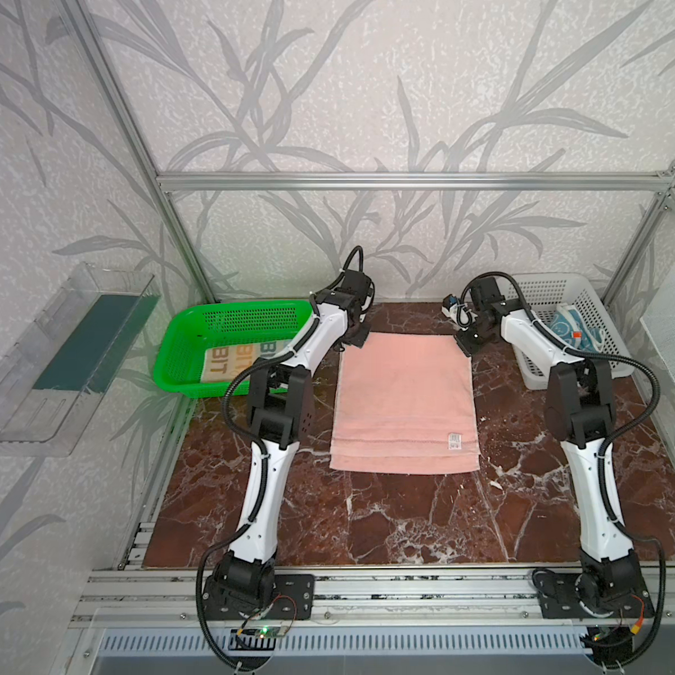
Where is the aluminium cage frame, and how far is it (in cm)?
(170, 184), 95.5 cm
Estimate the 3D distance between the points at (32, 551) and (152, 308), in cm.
43.2
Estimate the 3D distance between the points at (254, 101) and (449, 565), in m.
1.005
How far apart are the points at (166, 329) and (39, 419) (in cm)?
45.2
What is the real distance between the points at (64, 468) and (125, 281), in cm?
38.5
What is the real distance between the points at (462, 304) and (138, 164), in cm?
78.5
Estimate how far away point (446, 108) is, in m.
0.869
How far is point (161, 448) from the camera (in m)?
1.001
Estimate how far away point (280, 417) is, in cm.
64.6
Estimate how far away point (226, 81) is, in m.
0.824
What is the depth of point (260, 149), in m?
0.926
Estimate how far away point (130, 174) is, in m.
0.901
